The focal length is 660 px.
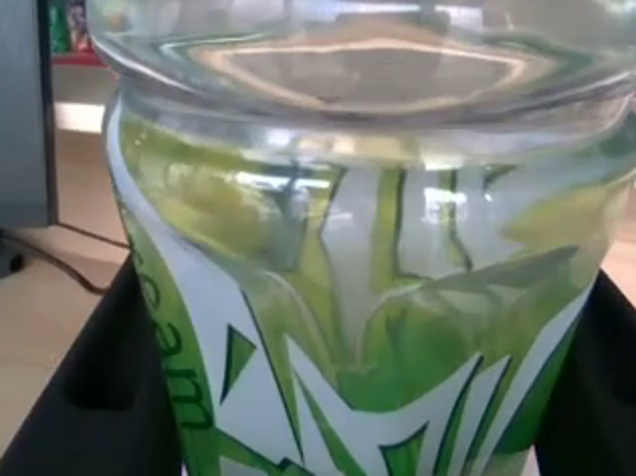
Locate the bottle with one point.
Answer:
(376, 212)

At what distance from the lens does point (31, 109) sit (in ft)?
1.376

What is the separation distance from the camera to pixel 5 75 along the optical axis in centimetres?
41.6

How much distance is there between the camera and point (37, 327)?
51.6 centimetres

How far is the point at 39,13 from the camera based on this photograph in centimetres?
40.9
